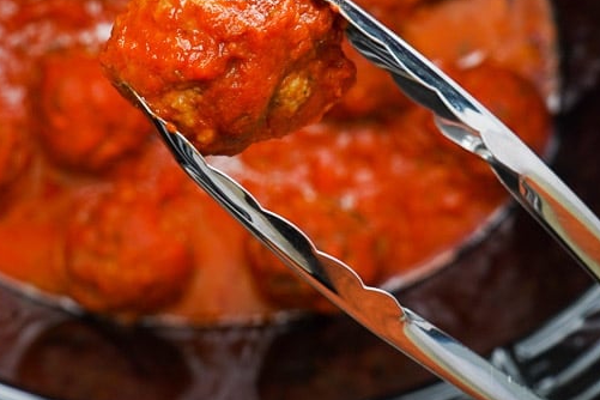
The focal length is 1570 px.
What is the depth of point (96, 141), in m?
0.47
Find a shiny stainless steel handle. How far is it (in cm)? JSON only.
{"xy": [534, 192], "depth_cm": 32.6}
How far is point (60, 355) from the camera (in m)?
0.46
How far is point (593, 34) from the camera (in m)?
0.47
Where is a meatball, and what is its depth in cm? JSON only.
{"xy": [229, 43], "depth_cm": 31.5}
